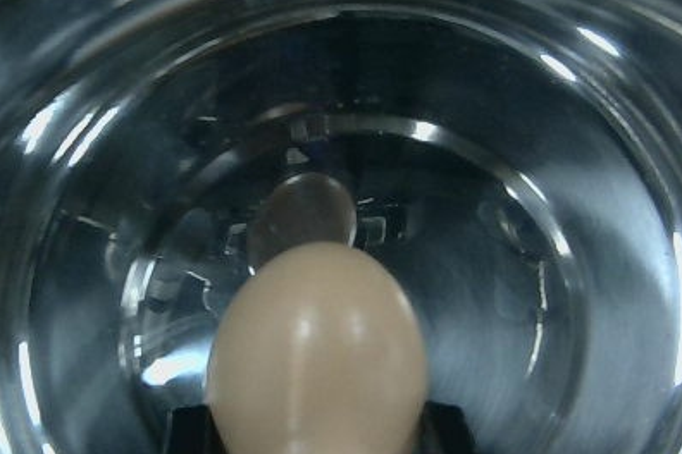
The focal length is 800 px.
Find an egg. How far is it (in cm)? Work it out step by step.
Position in the image: (317, 382)
Opposite edges: (209, 364), (418, 418)
Size in the image = √((418 − 209)² + (418 − 364)²) = 216 px
Physical size ≈ 4.1 cm
Depth = focal length × physical size / size in the image = 800 × 4.1 / 216 = 15.2 cm
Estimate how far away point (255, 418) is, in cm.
14.7
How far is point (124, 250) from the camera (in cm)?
21.8
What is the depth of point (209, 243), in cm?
22.3
